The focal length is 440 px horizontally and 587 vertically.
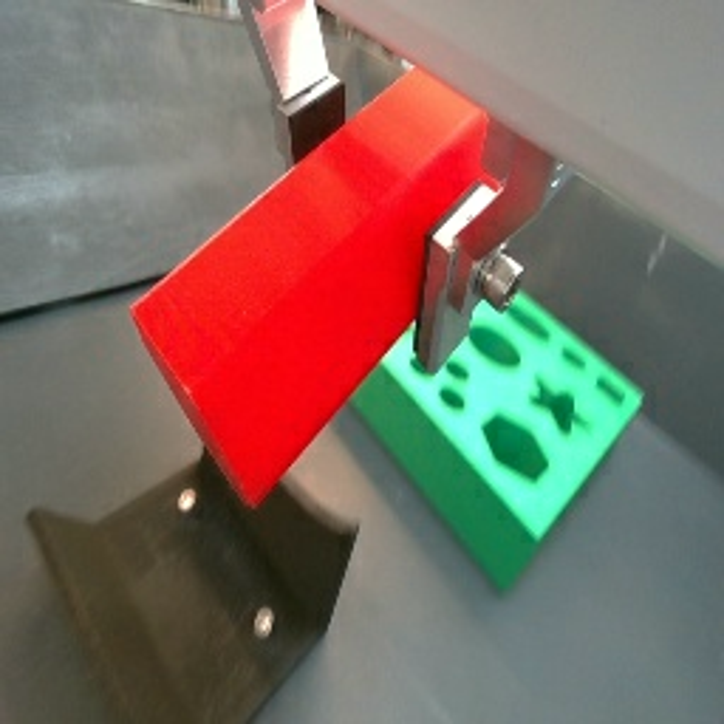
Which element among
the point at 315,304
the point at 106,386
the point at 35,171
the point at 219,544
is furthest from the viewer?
the point at 35,171

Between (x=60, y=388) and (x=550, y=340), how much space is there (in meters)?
0.427

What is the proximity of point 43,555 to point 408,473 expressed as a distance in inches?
9.26

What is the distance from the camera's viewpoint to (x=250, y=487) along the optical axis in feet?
0.390

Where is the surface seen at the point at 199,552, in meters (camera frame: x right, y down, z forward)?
(-0.090, 0.084, 0.256)

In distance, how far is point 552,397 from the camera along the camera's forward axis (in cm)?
38.7

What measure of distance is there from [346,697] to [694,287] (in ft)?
1.532

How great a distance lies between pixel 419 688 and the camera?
0.815 feet

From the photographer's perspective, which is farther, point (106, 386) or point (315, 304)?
point (106, 386)

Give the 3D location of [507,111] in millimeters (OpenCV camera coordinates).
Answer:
(25, -31, 72)

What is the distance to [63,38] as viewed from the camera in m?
0.383

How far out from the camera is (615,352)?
508 millimetres

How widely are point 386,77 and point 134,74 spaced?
35.6 cm

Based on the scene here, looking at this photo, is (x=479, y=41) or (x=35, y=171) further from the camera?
(x=35, y=171)

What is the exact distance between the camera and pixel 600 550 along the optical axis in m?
0.353

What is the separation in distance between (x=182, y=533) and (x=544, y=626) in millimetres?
240

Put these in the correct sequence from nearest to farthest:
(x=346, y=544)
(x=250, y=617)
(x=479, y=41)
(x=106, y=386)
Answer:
(x=479, y=41)
(x=346, y=544)
(x=250, y=617)
(x=106, y=386)

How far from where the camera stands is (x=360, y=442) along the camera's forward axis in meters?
0.357

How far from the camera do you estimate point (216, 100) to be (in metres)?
0.479

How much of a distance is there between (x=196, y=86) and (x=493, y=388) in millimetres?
382

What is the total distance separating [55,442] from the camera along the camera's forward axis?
0.926 ft

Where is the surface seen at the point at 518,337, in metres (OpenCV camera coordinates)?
(0.161, -0.017, 0.428)
